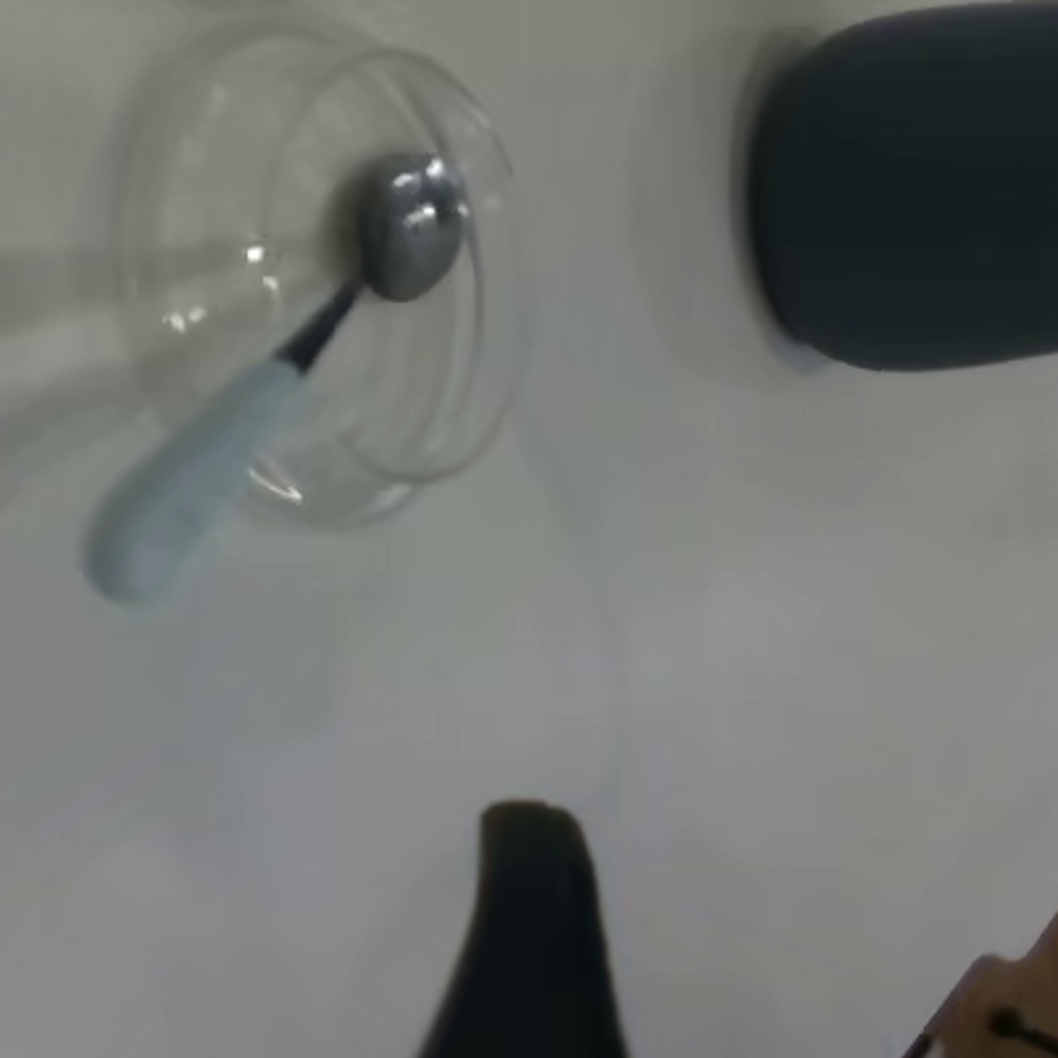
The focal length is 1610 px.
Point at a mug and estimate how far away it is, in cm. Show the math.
Pixel: (961, 167)
Endpoints: (956, 8), (972, 363)
Span in pixels = √((972 − 956)² + (363 − 8)²) = 355 px
True span ≈ 8.9 cm
Depth = focal length × true span / span in pixels = 1610 × 8.9 / 355 = 40.4 cm
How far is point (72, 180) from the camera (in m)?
0.253
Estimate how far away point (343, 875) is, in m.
0.306
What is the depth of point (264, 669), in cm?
28.8
